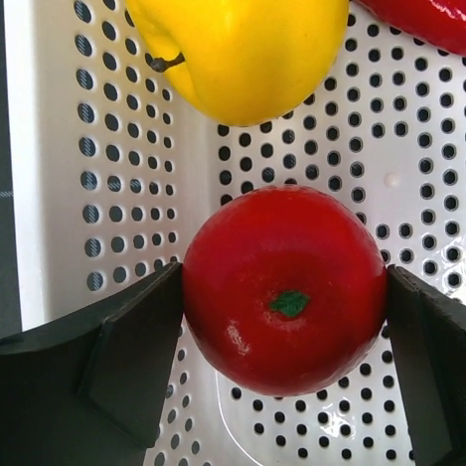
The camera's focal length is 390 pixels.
### What distance is the smooth round yellow fruit located at (x=260, y=49) from the robot's fingertips?
The straight-line distance between the gripper tips and the smooth round yellow fruit located at (x=260, y=49) is 8.0 cm.

### Tell me the distance between the camera and the round red fruit located at (x=284, y=272).
Measured from the camera, the round red fruit located at (x=284, y=272) is 11.4 cm away.

### how much to nudge the hand left or right for the perforated white basket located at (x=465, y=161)
Centering the tool tip on the perforated white basket calls for a sideways translation of 8.2 cm right.

